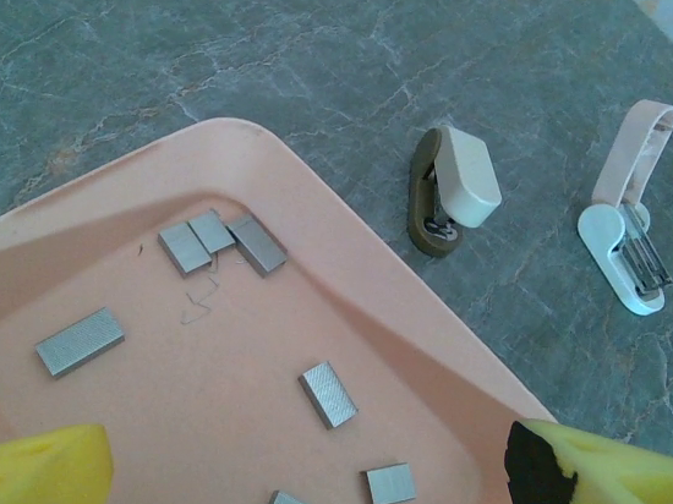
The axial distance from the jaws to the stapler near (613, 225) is 18 centimeters.
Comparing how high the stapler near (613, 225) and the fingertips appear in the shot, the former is higher.
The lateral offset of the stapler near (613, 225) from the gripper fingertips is 17 centimeters right.
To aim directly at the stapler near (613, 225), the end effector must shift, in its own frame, down.
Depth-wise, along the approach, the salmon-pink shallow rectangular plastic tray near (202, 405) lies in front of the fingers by 6 centimeters.
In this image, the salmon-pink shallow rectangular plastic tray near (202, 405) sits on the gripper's left.
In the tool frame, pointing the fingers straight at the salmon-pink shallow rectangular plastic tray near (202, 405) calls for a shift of 4 centimeters left and 4 centimeters down.
